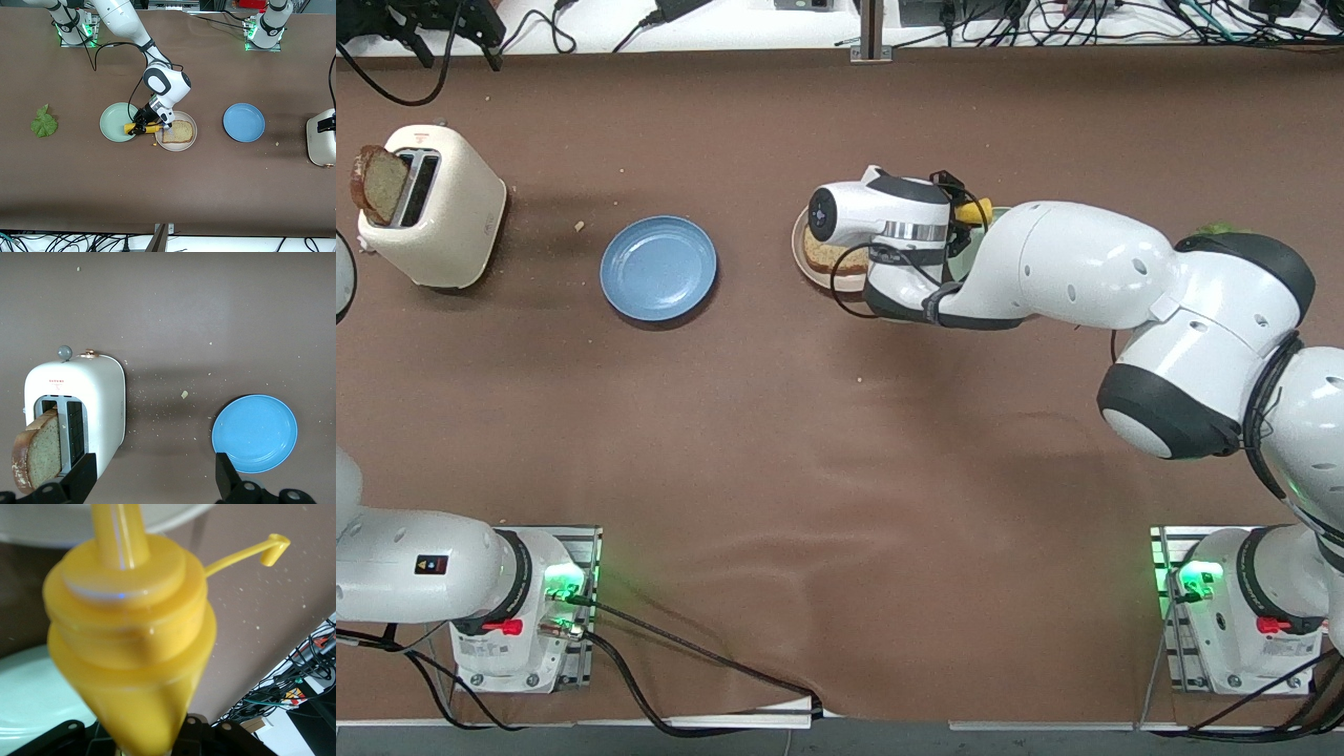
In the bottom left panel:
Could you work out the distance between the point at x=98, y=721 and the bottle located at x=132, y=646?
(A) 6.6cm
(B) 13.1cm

(A) 6.6cm

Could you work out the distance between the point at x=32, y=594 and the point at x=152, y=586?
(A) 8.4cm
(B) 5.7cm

(A) 8.4cm

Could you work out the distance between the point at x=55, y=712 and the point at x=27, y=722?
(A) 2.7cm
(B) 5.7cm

(A) 2.7cm

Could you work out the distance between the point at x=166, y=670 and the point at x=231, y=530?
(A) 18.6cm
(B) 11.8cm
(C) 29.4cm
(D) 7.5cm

(B) 11.8cm

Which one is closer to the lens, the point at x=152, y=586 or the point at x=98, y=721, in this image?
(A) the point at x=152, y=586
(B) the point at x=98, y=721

(A) the point at x=152, y=586

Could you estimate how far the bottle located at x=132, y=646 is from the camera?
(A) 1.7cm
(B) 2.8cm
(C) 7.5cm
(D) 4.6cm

(C) 7.5cm

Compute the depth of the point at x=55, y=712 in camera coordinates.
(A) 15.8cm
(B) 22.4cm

(B) 22.4cm

